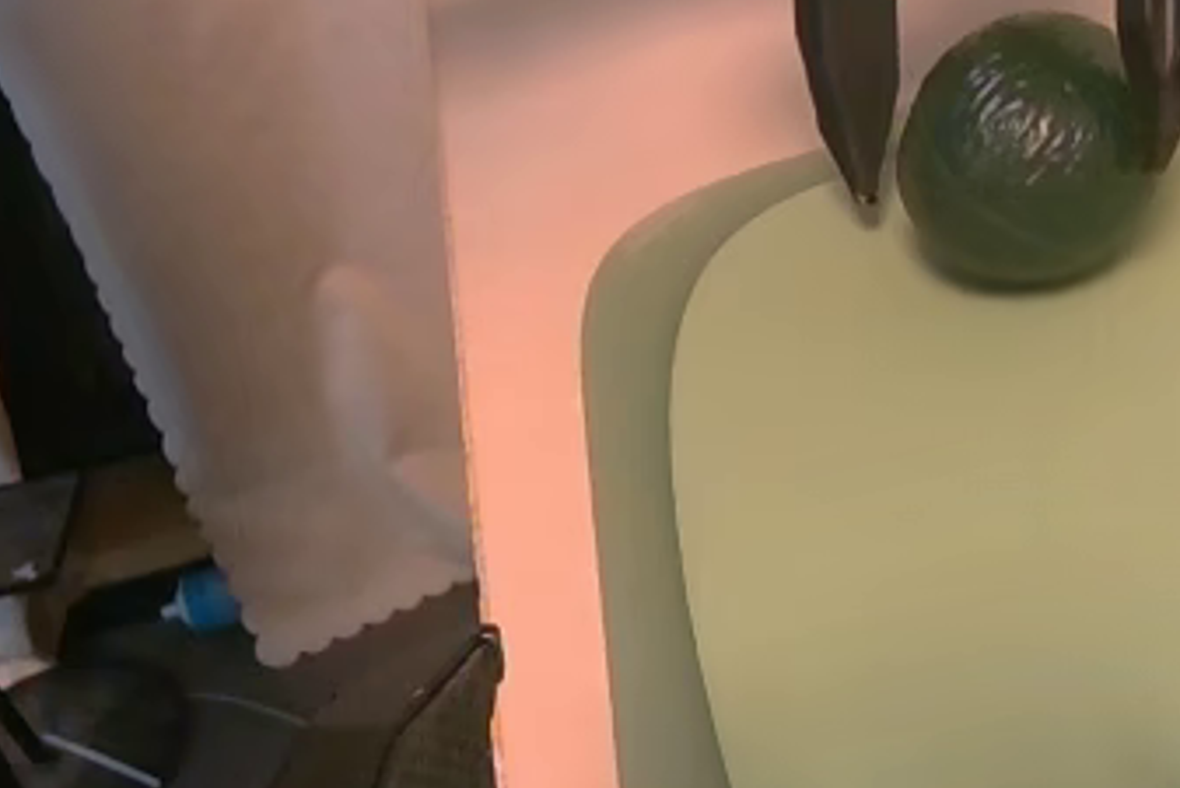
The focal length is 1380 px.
### gripper aperture needed for the dark green avocado located at (1024, 183), in inches? No need to be exact. Digits only.
2

### Along the viewing direction, how far away is the dark green avocado located at (1024, 183), in inches? No need to be exact. Digits only.
12

